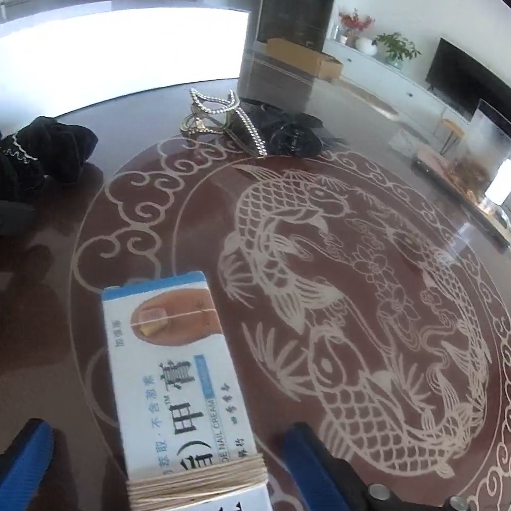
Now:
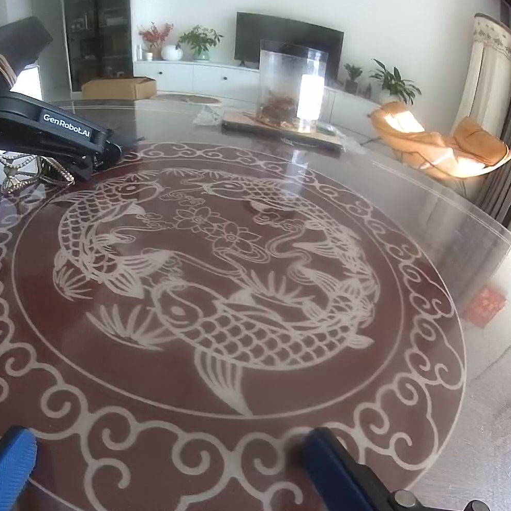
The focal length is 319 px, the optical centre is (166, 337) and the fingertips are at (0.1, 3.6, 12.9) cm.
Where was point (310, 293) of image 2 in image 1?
[434, 402]
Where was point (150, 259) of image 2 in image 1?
[321, 293]
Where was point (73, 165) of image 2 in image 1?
[270, 139]
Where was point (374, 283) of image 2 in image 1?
[481, 416]
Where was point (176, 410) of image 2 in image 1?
[283, 467]
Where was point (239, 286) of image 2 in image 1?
[385, 366]
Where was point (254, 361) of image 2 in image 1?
[365, 451]
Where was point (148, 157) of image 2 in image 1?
[341, 163]
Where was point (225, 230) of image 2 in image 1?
[393, 293]
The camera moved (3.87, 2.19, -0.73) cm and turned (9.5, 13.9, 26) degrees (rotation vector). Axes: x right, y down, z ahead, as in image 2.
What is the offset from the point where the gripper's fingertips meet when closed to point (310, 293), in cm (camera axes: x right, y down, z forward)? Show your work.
Match in image 1: (434, 402)
Lens distortion: too large to triangulate
Depth by eye ≈ 16.0 cm
Right of the camera ≈ 7.8 cm
Down from the camera ≈ -2.4 cm
From the fingertips = (right, down, depth) - fingertips = (7.8, -2.4, 16.0) - (0.1, 3.6, 12.9) = (7.7, -6.0, 3.1) cm
If I closed now, would that point be between the fingertips? no
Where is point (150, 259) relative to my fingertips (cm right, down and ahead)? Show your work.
Match in image 1: (321, 293)
Lens distortion: too large to triangulate
Depth by eye ≈ 17.5 cm
Right of the camera = (x - centre x) * depth / focal length = (150 - 166) * 17.5 / 319 = -0.9 cm
Down from the camera = (y - centre y) * depth / focal length = (259 - 337) * 17.5 / 319 = -4.3 cm
From the fingertips = (right, down, depth) - fingertips = (-0.9, -4.3, 17.5) - (0.1, 3.6, 12.9) = (-1.0, -7.9, 4.6) cm
If I closed now, would that point be between the fingertips? no
